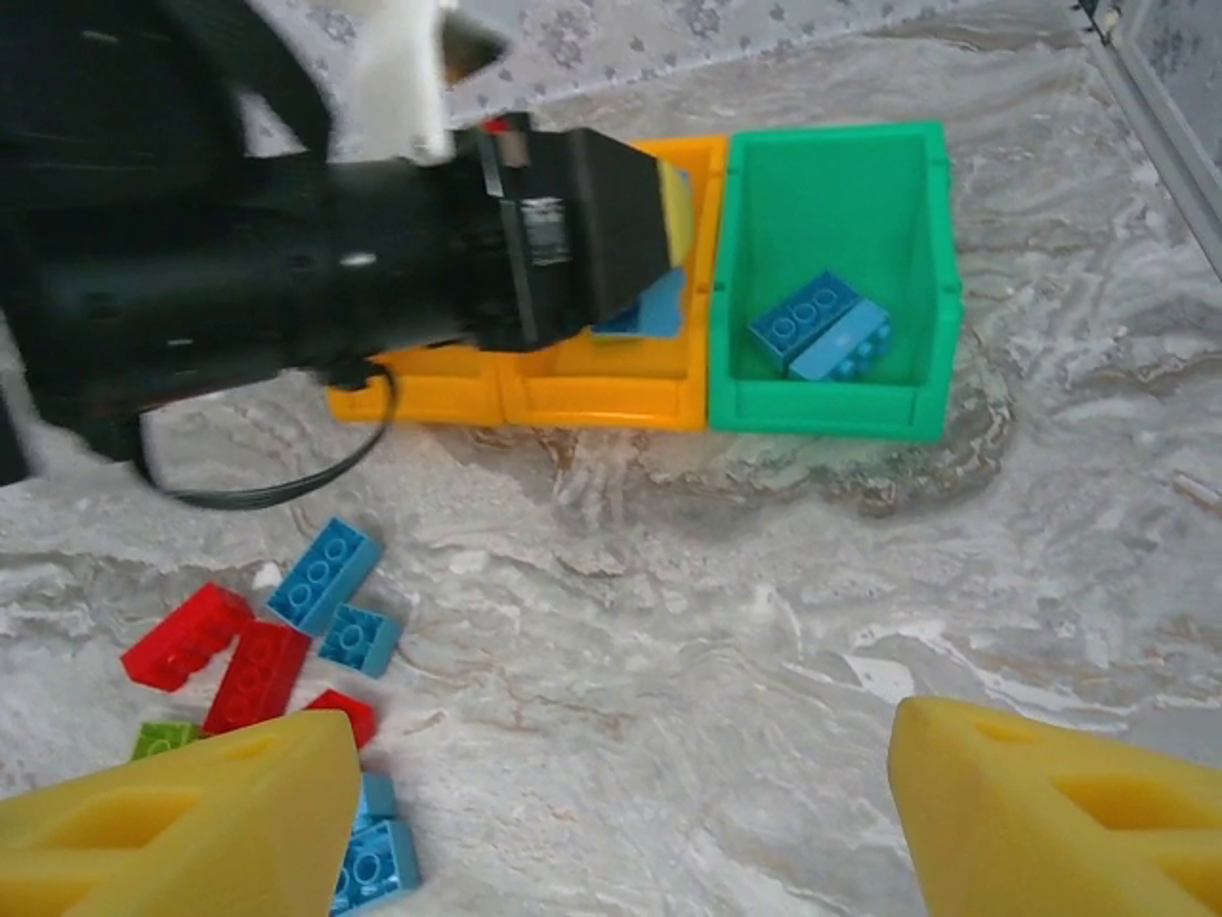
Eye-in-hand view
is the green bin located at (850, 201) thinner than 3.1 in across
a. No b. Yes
a. No
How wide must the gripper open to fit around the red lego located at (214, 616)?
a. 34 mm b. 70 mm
a. 34 mm
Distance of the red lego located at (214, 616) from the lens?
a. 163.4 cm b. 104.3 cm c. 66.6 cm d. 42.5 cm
d. 42.5 cm
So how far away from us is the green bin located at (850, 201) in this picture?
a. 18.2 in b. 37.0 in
a. 18.2 in
